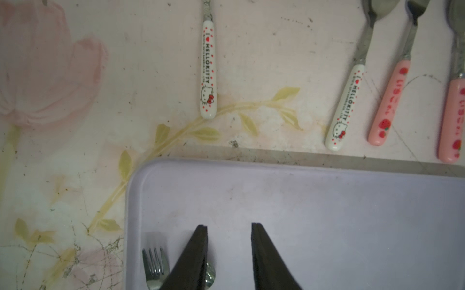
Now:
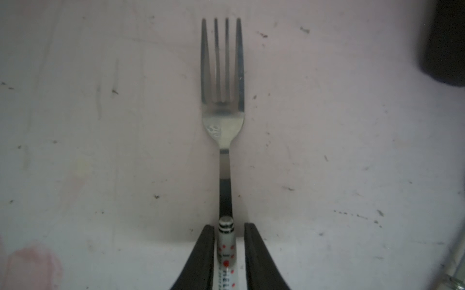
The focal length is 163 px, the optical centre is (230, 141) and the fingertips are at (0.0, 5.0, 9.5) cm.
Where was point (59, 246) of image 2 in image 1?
[106, 38]
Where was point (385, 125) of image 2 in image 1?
out of view
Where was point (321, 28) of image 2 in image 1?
out of view
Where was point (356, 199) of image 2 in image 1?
[294, 9]
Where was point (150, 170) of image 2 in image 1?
out of view
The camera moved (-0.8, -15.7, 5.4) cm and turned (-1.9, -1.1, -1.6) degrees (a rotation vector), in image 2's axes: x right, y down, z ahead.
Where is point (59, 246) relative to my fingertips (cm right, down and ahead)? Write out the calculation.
Match in image 1: (106, 38)
Lens distortion: small, but non-square pixels can throw off triangulation
Depth ≈ 9.6 cm
Right of the camera ≈ -10.1 cm
Down from the camera ≈ 5.8 cm
Offset = (right, down, depth) − fingertips = (-10.1, 5.8, 9.6) − (0.0, 5.0, 9.5) = (-10.1, 0.8, 0.1) cm
Between the fingers? no
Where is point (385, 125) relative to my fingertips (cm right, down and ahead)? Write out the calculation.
Match in image 1: out of view, so can't triangulate
Depth ≈ 9.5 cm
Right of the camera = (x − centre x) × depth ÷ focal length = (385 − 230) × 9.5 ÷ 163 = 9.0 cm
Down from the camera = (y − centre y) × depth ÷ focal length = (125 − 141) × 9.5 ÷ 163 = -0.9 cm
Offset = (right, down, depth) − fingertips = (9.0, -0.9, 9.5) − (0.0, 5.0, 9.5) = (9.0, -5.9, 0.0) cm
Between the fingers? no
